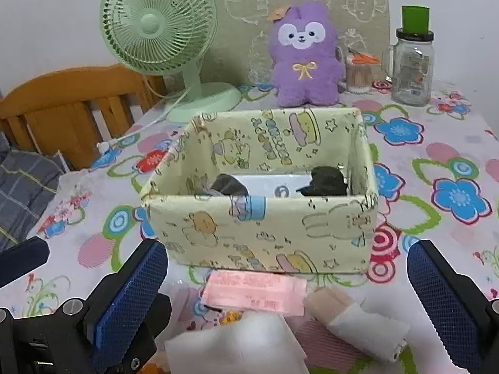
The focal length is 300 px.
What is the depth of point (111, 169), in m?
0.463
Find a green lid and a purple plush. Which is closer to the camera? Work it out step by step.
Green lid: at (413, 16), depth ≈ 46.2 cm
Purple plush: at (303, 41), depth ≈ 54.7 cm
Comparison: 46.2 < 54.7
Closer: green lid
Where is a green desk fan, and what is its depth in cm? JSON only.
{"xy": [158, 14], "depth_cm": 42.0}
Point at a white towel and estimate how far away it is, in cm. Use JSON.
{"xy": [243, 370], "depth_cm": 15.9}
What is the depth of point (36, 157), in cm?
82.5
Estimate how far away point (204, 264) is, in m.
0.279
